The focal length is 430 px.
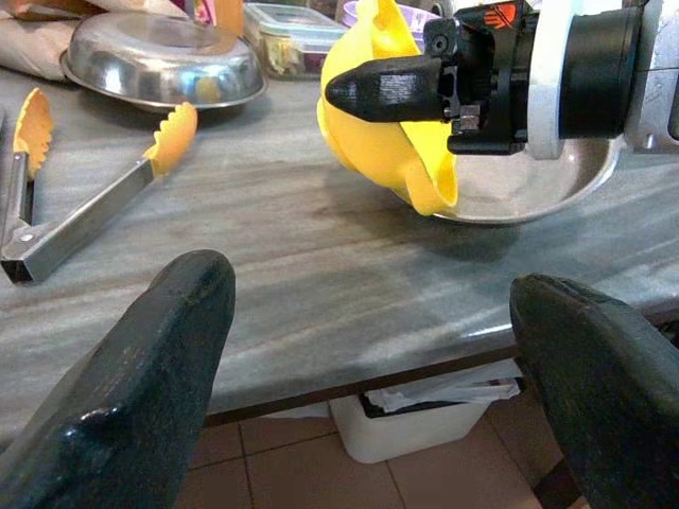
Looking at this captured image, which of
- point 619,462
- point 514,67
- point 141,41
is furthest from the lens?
point 141,41

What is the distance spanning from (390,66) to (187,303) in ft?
0.470

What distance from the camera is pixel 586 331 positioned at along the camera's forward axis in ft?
0.244

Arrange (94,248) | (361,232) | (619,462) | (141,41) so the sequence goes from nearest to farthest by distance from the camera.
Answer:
(619,462)
(94,248)
(361,232)
(141,41)

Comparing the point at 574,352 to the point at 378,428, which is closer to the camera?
the point at 574,352

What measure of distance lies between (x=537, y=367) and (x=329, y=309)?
0.137m

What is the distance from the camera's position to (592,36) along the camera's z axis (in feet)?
0.503

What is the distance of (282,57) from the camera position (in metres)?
0.487

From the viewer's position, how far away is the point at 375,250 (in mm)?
257

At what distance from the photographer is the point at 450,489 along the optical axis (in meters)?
0.851

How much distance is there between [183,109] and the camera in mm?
319

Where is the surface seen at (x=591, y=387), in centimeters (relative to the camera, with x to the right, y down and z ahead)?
(4.1, 2.2, 7.1)

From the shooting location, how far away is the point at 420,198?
0.229 m

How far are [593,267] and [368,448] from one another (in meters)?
0.664

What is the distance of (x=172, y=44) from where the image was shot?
35.3 cm

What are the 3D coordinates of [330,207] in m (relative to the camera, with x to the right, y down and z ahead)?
(-0.008, -0.032, 0.287)

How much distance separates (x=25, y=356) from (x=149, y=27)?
309mm

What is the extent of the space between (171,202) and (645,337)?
25.9 centimetres

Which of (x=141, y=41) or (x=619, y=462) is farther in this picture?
(x=141, y=41)

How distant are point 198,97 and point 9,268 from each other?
200 mm

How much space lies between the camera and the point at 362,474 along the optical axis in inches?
33.63

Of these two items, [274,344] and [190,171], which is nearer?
[274,344]

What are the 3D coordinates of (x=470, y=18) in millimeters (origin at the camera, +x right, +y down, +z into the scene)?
(50, -92, 167)
